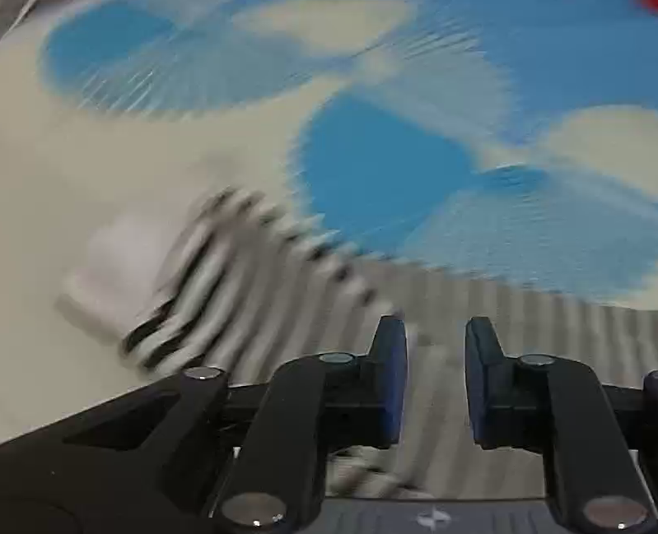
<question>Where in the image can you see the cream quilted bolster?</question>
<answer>This photo doesn't show any cream quilted bolster.</answer>
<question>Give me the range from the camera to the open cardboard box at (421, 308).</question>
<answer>I can't answer that: there isn't an open cardboard box in the photo.</answer>
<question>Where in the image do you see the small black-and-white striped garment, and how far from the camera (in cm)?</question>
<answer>(260, 286), 31.5 cm</answer>
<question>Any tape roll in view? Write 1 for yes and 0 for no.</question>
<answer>0</answer>
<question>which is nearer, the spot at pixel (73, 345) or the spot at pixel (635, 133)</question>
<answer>The spot at pixel (73, 345)</answer>
